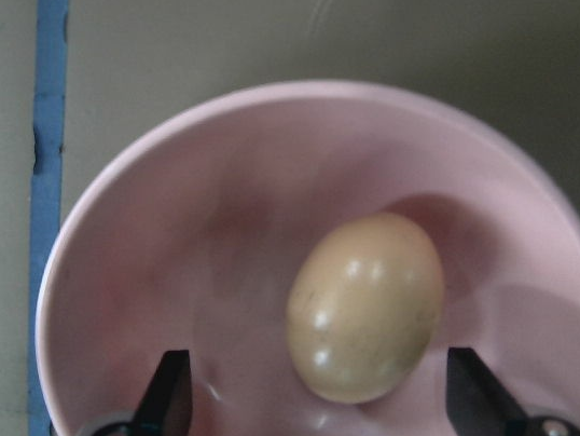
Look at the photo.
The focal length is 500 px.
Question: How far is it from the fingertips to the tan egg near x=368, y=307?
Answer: 1.7 in

